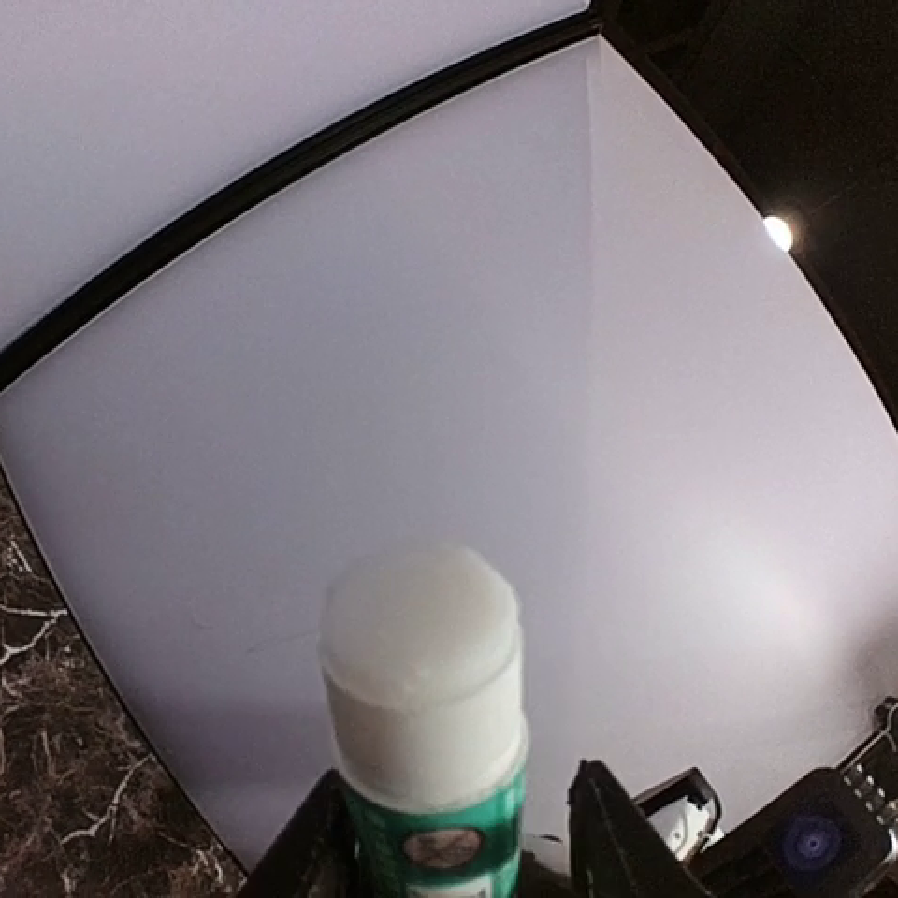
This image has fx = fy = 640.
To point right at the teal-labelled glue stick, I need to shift 0 in to the left and 2 in up.
